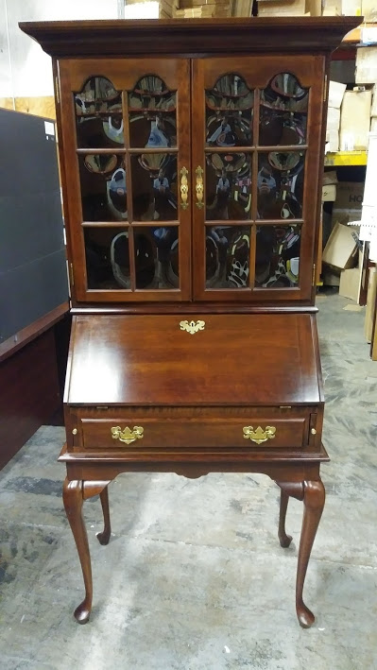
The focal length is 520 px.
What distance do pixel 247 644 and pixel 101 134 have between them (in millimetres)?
1427

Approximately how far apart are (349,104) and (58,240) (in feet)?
10.3

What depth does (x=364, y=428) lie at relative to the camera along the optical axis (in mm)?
2658

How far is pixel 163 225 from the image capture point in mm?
1330

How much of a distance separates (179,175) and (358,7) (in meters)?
3.84

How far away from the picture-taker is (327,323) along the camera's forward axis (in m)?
4.31

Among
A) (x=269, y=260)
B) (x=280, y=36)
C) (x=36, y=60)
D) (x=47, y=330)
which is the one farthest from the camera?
(x=36, y=60)

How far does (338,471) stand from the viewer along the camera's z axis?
2305mm

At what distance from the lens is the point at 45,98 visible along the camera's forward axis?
2938mm

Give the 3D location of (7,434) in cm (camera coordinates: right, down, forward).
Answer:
(-79, 43, 226)

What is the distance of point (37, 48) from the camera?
117 inches

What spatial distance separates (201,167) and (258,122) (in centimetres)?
17

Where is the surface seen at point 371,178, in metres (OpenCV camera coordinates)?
(1.29, -1.11, 3.66)

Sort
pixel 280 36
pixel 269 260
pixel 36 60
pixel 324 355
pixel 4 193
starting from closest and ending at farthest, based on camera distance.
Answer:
1. pixel 280 36
2. pixel 269 260
3. pixel 4 193
4. pixel 36 60
5. pixel 324 355

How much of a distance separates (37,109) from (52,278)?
3.73 feet

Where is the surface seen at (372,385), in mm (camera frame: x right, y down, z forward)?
(1125, 306, 3164)

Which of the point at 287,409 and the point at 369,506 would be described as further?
the point at 369,506

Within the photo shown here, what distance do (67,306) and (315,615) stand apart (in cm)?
181

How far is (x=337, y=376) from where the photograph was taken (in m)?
3.28

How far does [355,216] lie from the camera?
529cm

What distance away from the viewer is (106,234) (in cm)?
136

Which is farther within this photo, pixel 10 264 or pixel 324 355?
pixel 324 355

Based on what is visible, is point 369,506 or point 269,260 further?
point 369,506
